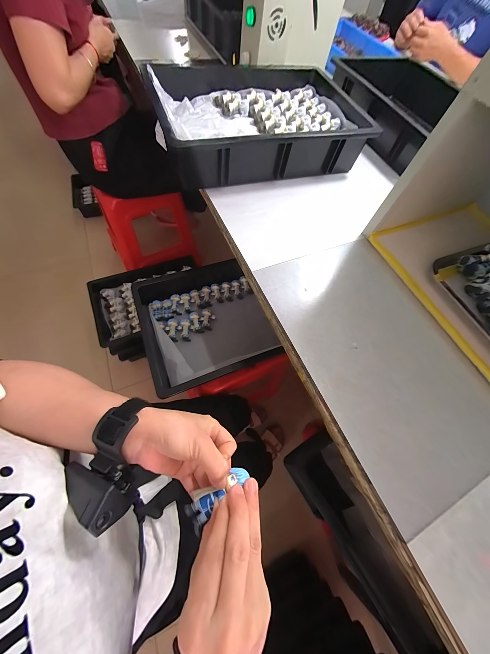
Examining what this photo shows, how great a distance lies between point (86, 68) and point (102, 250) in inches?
40.41

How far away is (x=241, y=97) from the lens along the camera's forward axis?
53.4 cm

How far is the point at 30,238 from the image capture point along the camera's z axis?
4.630 ft

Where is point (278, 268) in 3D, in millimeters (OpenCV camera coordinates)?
(60, -105, 407)

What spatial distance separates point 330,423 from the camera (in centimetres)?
30.7

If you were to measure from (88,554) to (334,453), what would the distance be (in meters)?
0.507

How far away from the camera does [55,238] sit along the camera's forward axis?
1.446 metres

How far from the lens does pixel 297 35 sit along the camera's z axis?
581mm

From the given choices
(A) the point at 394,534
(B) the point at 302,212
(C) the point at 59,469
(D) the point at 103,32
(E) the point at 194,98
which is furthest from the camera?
(D) the point at 103,32

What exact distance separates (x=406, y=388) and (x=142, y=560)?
0.440m

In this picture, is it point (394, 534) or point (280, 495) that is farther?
point (280, 495)

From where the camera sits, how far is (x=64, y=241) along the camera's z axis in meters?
1.439

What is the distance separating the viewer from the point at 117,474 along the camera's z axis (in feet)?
0.664

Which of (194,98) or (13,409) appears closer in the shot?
(13,409)

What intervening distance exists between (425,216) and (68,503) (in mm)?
705

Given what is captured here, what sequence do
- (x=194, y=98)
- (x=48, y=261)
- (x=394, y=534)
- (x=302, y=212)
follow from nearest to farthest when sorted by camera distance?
(x=394, y=534) < (x=302, y=212) < (x=194, y=98) < (x=48, y=261)

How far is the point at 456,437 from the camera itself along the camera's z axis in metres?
0.307

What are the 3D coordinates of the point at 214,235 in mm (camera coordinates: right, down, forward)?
(-178, -532, 1313)

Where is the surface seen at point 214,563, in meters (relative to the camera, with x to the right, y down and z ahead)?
(-0.021, 0.169, 0.162)

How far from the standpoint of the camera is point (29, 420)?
0.218 m

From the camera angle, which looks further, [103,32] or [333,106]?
[103,32]

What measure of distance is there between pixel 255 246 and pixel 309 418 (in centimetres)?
83.9
